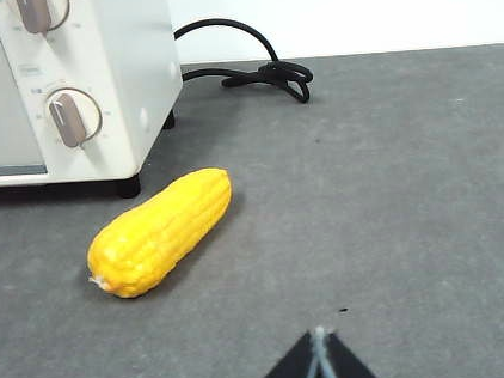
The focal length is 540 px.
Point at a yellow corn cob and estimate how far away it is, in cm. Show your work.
Position in the image: (140, 247)
Edges: (138, 205), (185, 253)
Span in pixels = sqrt((185 - 138)**2 + (253 - 205)**2) = 67 px
Actual span ~ 4.1 cm
Depth = focal length * actual span / span in pixels = 540 * 4.1 / 67 = 33.0 cm
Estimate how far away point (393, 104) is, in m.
0.589
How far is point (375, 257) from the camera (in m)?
0.356
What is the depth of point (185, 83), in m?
0.675
